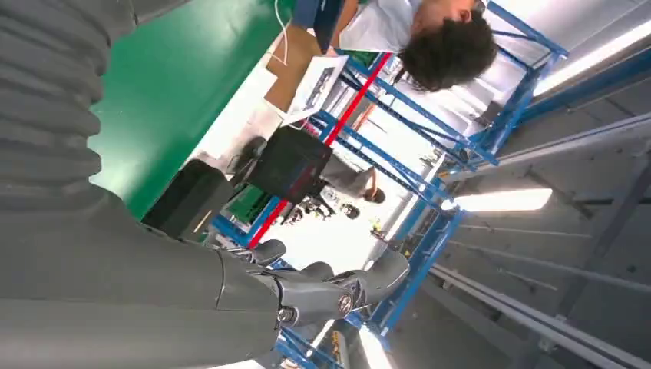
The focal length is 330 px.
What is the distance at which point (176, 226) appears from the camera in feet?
2.69

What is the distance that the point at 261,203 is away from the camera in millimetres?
2389

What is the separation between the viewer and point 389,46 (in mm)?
1129

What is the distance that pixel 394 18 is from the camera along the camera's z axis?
1.05 m

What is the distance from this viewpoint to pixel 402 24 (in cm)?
105.5

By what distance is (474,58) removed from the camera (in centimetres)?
82.9

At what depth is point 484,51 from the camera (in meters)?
0.82

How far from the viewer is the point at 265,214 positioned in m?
2.36

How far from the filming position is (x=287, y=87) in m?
0.89
